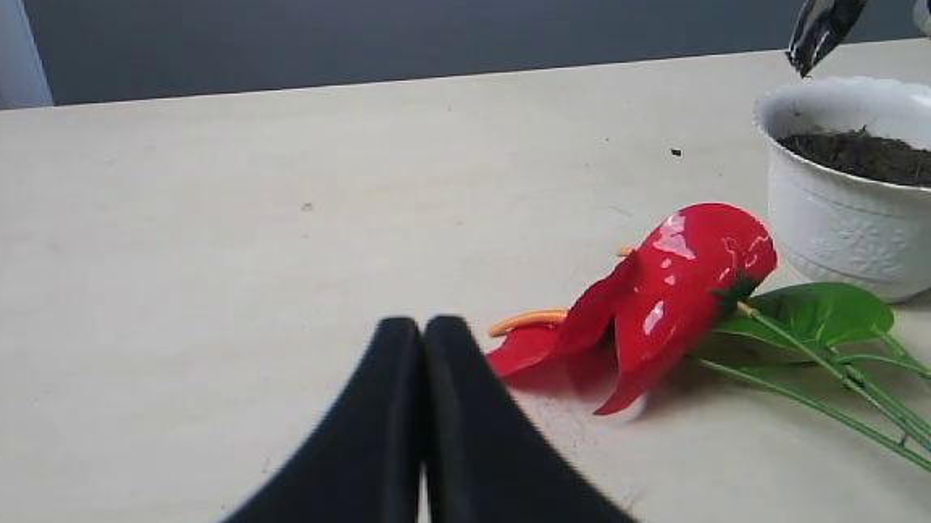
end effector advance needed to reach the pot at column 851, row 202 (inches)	11
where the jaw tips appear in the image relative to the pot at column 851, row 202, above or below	below
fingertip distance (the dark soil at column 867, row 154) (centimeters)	43
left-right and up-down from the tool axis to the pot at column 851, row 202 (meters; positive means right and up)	0.22, -0.09
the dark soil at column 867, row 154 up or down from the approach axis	down
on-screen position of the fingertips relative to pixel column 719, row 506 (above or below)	above
